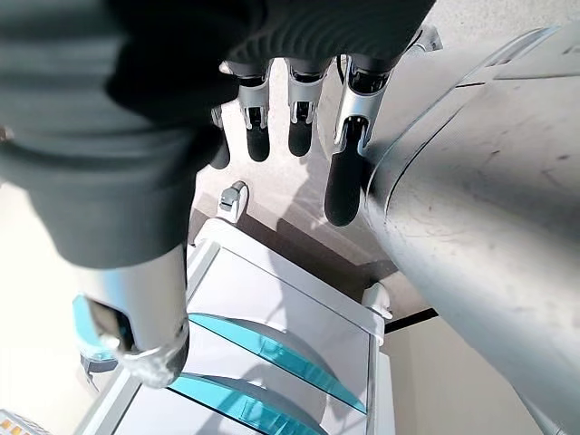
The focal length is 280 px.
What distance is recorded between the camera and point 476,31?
0.479 meters

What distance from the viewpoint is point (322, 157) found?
72.3cm

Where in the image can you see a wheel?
(233, 198)

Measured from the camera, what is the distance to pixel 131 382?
0.471m
